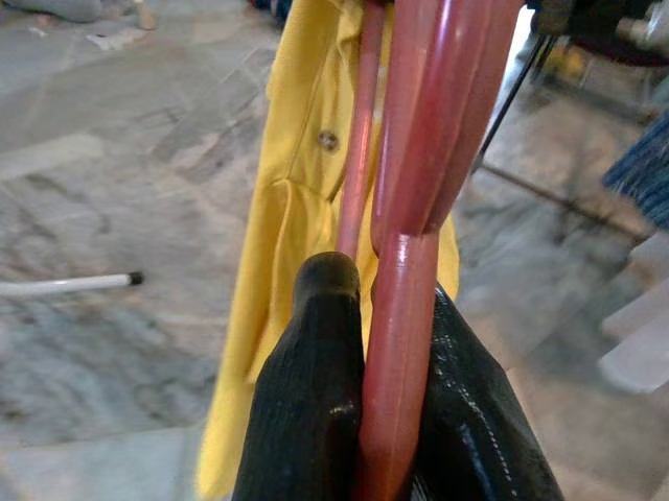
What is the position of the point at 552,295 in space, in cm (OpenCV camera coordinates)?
(51.9, 11.2, 102.9)

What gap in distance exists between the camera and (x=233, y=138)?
1.206 metres

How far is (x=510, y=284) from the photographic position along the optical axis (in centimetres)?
103.0

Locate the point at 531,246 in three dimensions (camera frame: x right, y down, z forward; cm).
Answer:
(51.4, -0.9, 113.1)

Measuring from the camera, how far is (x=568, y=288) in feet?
3.455

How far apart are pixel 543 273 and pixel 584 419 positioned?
1.174 ft

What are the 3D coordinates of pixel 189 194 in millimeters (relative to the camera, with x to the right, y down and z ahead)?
(-367, -137, 1041)

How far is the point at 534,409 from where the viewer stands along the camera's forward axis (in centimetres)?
84.5

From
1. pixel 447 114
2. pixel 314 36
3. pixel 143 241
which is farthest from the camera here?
pixel 143 241

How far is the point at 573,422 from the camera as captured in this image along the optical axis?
33.36 inches

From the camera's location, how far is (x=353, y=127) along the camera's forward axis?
0.489 ft

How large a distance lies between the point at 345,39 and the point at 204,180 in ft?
3.247

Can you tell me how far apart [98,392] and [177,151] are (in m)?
0.650

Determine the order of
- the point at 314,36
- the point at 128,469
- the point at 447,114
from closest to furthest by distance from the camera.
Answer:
the point at 447,114 < the point at 314,36 < the point at 128,469

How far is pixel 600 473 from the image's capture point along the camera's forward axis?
80.4 cm

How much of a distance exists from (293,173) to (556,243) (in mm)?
1166

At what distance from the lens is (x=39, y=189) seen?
0.976m

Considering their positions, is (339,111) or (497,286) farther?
(497,286)

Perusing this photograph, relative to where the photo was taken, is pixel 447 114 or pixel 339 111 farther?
pixel 339 111

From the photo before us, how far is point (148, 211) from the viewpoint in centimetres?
98.7

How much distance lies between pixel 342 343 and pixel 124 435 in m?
0.775

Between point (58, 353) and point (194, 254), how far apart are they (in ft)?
1.025

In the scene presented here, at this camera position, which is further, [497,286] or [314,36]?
[497,286]
